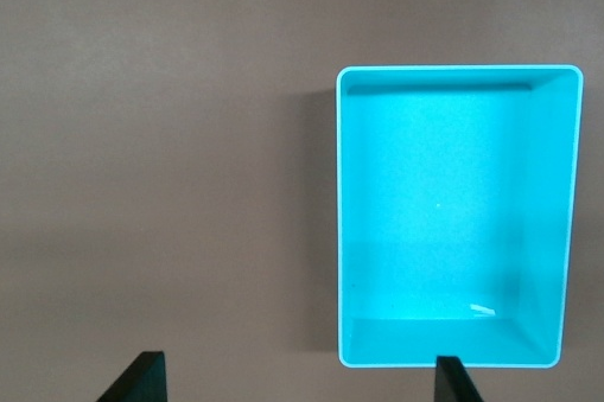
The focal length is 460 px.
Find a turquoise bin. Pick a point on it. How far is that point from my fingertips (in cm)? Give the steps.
Where the fingertips would meet: at (305, 363), depth ≈ 16.4 cm
Turquoise bin: at (457, 155), depth ≈ 55.0 cm
Ahead = object depth - fingertip depth = 55.0 - 16.4 = 38.6 cm
Right of the fingertips ≈ 15.7 cm
Down from the fingertips ≈ -10.8 cm
Distance = √(ahead² + right² + down²) = √(38.6² + 15.7² + (-10.8)²) = 43.0 cm
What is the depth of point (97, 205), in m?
0.577
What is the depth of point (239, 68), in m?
0.545
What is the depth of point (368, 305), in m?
0.585
